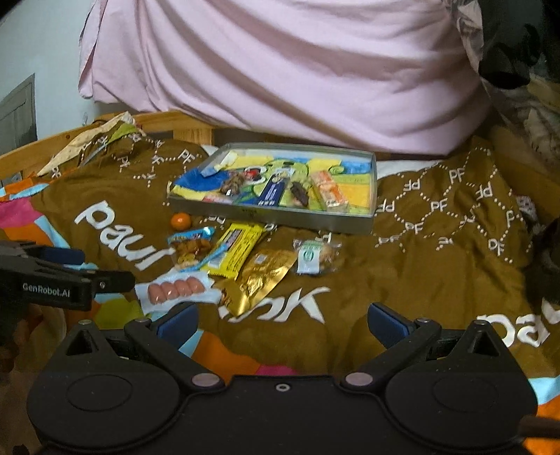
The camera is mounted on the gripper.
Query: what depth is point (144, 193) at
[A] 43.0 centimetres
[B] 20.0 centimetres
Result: [A]
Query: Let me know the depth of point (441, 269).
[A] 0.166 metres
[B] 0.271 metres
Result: [B]
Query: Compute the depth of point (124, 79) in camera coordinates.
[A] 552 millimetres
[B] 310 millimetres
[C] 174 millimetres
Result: [A]
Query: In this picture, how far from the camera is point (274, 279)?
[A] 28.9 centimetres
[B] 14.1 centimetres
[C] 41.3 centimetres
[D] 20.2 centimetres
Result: [A]
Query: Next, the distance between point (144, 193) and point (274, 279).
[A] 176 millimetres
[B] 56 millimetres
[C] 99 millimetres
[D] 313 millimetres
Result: [D]
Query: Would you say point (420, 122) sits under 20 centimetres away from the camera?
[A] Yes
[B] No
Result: [B]
